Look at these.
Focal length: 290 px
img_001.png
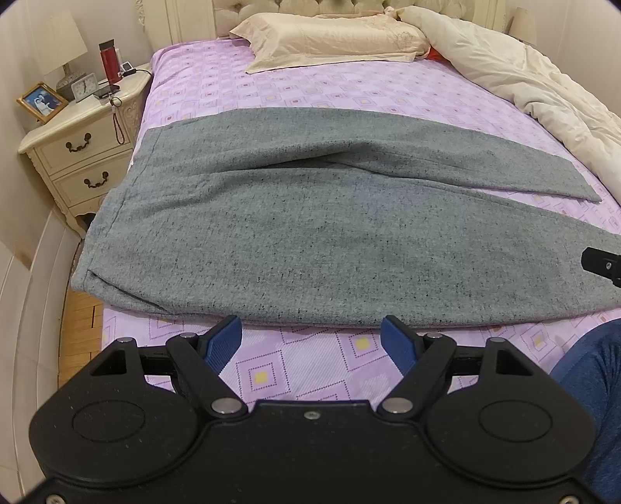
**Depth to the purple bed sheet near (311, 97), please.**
50.6 centimeters.

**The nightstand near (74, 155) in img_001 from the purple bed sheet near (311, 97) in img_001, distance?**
88.6 centimeters.

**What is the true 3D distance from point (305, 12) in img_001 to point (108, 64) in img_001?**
78.6 centimeters.

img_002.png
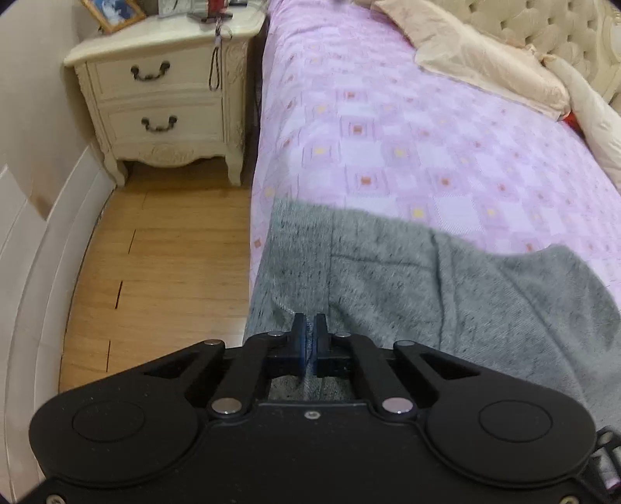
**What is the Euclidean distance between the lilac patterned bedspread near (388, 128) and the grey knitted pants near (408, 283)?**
21.9 centimeters.

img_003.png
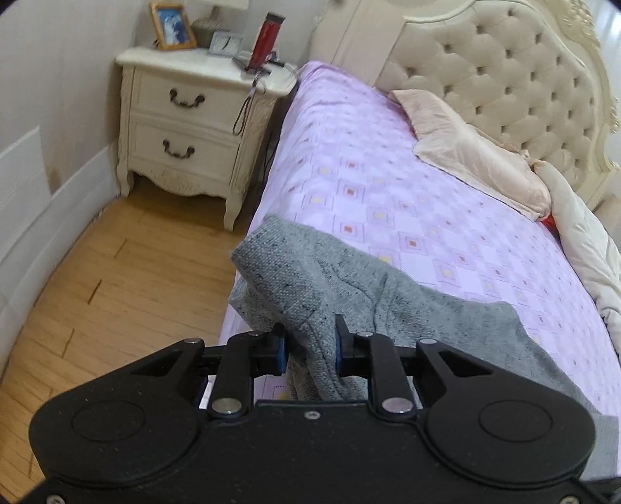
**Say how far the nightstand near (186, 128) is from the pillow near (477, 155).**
84.4 centimeters.

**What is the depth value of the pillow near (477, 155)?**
67.3 centimeters.

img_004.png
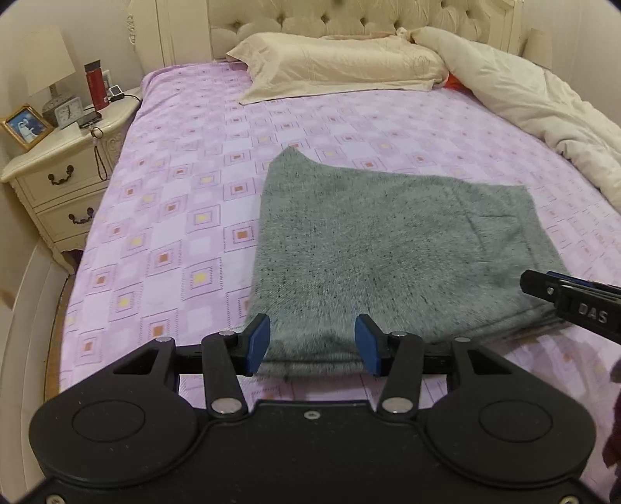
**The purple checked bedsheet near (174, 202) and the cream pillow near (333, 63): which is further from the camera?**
The cream pillow.

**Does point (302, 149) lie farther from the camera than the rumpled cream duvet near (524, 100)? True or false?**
False.

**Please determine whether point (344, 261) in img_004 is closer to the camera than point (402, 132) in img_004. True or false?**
True.

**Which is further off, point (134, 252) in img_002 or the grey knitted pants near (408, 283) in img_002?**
Point (134, 252) in img_002.

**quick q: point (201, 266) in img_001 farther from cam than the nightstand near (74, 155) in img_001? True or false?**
False.

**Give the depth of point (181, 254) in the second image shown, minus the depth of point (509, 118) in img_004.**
19.3 centimeters.

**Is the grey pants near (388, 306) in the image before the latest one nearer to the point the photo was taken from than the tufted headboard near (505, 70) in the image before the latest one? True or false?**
True.

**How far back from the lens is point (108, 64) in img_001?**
66.6 centimeters.

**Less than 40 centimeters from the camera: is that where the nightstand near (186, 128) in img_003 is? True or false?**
False.

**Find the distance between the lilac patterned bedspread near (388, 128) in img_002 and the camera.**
30.2 centimeters.

